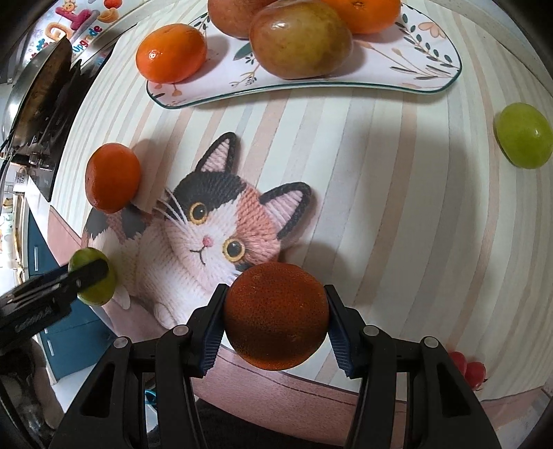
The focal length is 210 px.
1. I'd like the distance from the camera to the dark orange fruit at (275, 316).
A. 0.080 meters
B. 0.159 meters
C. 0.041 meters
A
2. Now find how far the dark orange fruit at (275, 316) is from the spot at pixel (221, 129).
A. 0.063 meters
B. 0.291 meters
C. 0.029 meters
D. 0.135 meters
D
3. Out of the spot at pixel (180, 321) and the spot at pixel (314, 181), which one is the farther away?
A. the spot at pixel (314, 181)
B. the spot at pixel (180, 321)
B
